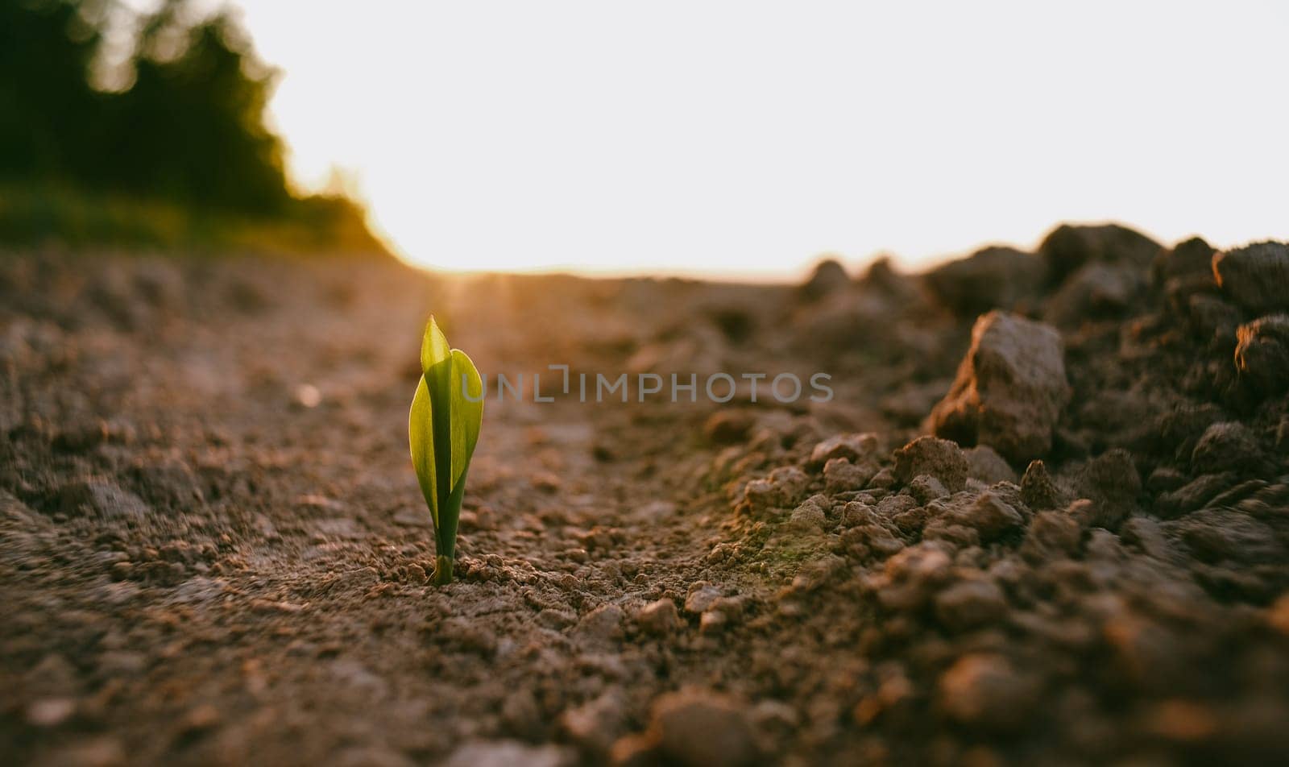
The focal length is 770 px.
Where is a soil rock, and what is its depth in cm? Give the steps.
Pixel: (1007, 388)
Opposite edges: (984, 444), (1034, 322)
Apparent size = √((1034 - 984)² + (444 - 322)²) = 132 px
True size ≈ 4.1 cm
Distance = focal length × true size / apparent size = 770 × 4.1 / 132 = 23.9 cm
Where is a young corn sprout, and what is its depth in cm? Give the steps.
Pixel: (444, 437)
Opposite edges: (433, 319), (441, 584)
Apparent size = √((441 - 433)² + (584 - 319)²) = 265 px
True size ≈ 6.6 cm
Distance = focal length × true size / apparent size = 770 × 6.6 / 265 = 19.2 cm
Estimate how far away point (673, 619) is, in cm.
18.0
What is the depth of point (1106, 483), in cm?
20.1
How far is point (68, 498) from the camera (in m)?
0.215
